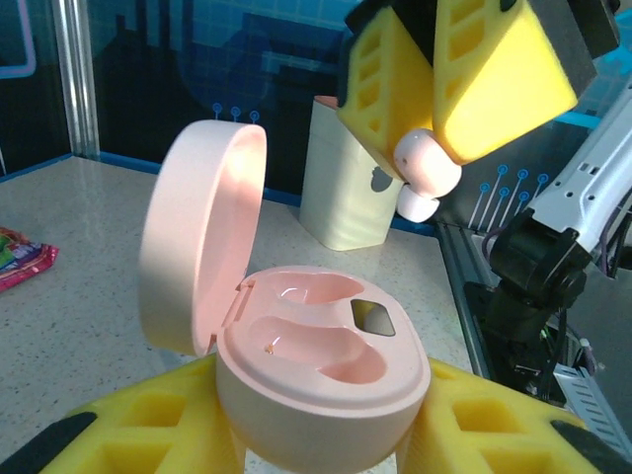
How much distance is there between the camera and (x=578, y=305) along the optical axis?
566 millimetres

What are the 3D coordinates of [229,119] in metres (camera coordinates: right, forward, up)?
(-0.164, 0.729, 0.221)

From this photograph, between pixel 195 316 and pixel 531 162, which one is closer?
pixel 195 316

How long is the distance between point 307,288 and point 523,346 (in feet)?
1.384

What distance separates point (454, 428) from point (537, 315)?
42.3 cm

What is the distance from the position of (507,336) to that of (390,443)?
0.436 m

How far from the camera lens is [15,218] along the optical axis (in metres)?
0.512

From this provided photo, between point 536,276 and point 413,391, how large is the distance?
376 millimetres

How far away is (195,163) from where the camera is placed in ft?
0.201

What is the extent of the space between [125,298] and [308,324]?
0.401m

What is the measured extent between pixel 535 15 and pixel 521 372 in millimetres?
405

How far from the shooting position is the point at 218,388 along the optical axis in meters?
0.066

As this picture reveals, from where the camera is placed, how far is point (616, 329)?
0.528m

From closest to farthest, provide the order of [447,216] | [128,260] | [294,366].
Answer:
[294,366] < [128,260] < [447,216]

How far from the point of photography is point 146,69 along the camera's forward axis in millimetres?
713

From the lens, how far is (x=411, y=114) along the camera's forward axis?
12.8cm

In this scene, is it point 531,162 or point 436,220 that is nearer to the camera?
point 531,162

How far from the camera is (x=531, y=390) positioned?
0.383 meters

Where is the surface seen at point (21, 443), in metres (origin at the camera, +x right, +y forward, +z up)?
(-0.208, 0.269, -0.146)

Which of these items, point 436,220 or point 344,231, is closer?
point 344,231

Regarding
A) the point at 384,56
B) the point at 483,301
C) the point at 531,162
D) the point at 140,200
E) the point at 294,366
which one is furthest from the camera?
the point at 531,162

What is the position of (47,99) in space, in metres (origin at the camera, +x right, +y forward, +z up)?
(-0.488, 0.692, 0.250)

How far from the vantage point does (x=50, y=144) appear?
28.35 inches
